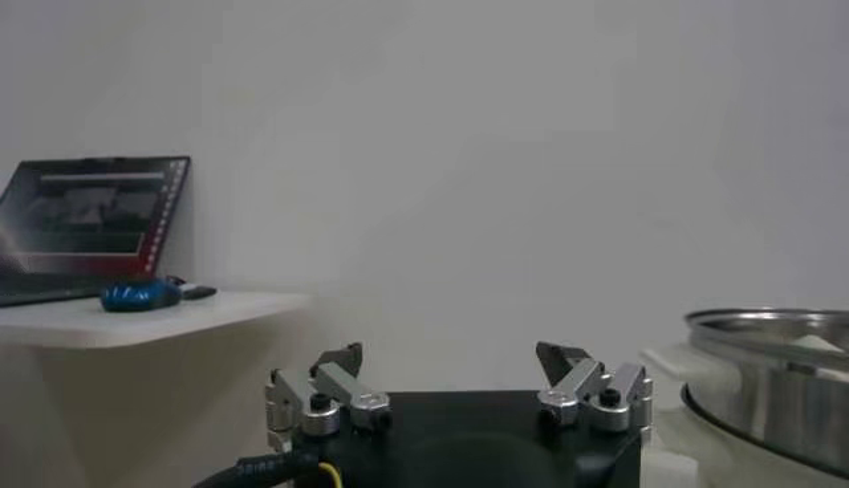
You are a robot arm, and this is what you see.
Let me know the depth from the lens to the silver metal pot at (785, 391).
273 mm, roughly.

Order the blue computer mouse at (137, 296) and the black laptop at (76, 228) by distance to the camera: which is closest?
The blue computer mouse, it seems.

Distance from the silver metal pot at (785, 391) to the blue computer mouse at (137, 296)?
The distance is about 563 mm.

